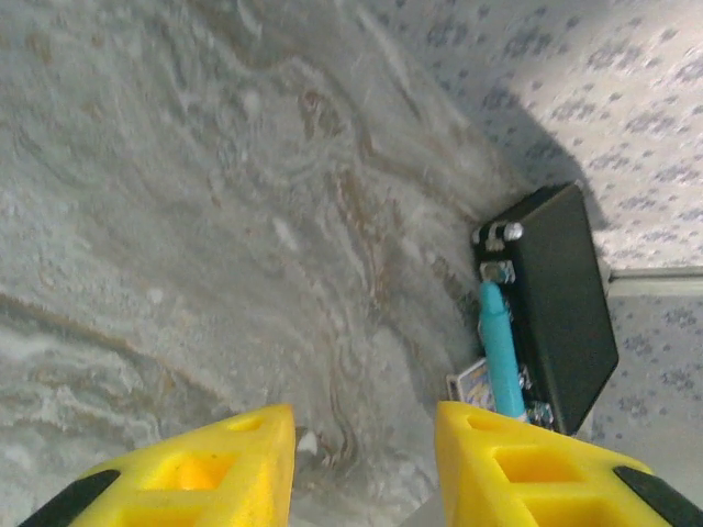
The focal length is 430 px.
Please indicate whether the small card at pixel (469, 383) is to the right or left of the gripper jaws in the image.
right
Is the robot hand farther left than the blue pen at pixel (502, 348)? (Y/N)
Y
